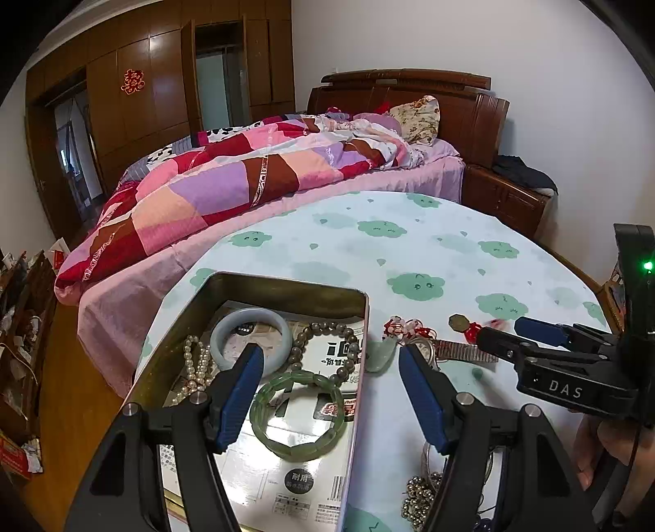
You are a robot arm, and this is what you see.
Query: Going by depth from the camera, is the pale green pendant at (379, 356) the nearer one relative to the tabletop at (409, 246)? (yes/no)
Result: Yes
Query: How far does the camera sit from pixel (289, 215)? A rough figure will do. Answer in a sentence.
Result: The depth is 39cm.
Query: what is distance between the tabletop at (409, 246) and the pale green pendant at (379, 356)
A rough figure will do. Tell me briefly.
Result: Approximately 18cm.
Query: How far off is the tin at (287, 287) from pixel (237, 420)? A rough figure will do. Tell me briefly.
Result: Around 15cm, point to point.
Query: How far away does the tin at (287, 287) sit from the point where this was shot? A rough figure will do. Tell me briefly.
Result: Estimated at 22cm.
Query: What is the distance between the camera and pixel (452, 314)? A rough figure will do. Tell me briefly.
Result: Estimated at 24cm.
